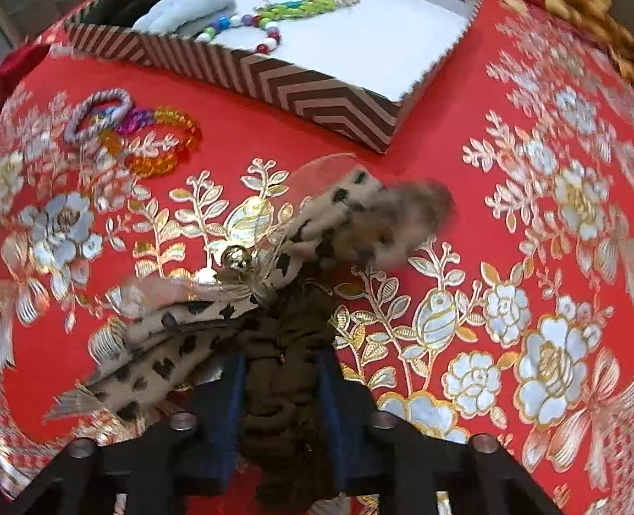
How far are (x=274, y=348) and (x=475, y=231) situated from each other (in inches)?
4.34

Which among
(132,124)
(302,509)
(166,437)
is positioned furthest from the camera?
(132,124)

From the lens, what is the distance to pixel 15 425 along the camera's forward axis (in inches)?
4.13

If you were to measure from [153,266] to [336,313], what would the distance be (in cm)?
8.5

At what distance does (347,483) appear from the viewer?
62 mm

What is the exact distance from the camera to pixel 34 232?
0.149 meters

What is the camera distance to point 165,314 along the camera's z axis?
109 millimetres

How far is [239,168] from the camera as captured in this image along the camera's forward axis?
16.4 cm

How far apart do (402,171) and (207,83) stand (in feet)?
0.445

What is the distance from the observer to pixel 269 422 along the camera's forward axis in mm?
97

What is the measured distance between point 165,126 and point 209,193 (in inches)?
2.42

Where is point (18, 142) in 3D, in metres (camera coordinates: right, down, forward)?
(-0.234, -0.098, 0.181)

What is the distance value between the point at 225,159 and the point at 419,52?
0.536 ft

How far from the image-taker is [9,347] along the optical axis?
0.398ft

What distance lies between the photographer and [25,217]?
153 millimetres

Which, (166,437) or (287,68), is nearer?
(166,437)

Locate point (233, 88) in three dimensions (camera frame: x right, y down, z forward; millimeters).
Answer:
(-47, -102, 181)

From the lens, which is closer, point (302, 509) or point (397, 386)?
point (302, 509)

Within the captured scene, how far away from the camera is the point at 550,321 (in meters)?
0.136

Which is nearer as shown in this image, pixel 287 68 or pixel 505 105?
pixel 287 68

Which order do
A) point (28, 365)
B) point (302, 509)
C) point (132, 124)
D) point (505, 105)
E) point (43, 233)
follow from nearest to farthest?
1. point (302, 509)
2. point (28, 365)
3. point (43, 233)
4. point (132, 124)
5. point (505, 105)

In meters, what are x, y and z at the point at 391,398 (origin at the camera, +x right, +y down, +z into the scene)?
(0.031, 0.055, 0.124)

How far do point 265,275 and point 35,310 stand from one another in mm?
129
